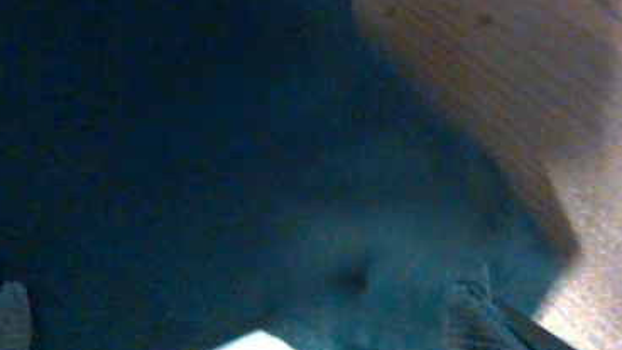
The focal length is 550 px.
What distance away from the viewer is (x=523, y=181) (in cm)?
21.5

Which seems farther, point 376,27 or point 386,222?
point 376,27

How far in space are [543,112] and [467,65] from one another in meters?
0.033

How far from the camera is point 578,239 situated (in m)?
0.207

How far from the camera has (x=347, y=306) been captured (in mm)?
222

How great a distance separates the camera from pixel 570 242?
0.208 m

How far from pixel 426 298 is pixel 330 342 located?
4.2cm

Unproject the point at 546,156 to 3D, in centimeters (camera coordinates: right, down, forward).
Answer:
(8.5, -0.7, 21.3)

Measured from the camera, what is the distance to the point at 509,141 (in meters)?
0.218

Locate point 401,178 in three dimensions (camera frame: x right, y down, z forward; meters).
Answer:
(0.033, 0.001, 0.214)

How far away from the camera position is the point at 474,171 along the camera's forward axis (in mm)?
217

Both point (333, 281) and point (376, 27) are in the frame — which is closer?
point (333, 281)

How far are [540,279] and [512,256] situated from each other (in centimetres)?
1.1

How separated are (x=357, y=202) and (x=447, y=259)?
0.040 meters

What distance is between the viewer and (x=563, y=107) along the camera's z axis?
212mm

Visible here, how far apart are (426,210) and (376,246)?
2.3 cm

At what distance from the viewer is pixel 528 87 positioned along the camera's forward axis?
0.217 meters

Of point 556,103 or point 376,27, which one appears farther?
point 376,27

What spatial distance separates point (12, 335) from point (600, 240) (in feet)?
0.620

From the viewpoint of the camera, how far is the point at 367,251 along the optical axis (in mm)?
216

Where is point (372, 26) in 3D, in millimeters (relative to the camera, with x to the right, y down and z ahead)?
(27, -65, 241)
